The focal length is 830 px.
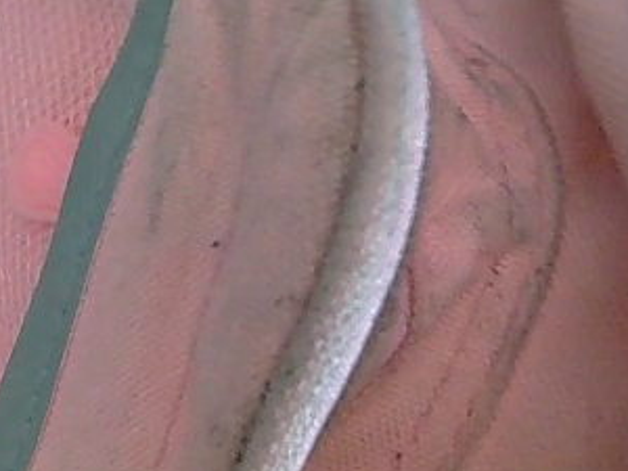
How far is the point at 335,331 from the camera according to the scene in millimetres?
75

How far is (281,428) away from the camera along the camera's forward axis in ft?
0.243

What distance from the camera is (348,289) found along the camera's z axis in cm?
7.5

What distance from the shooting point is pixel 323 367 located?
7.4 cm
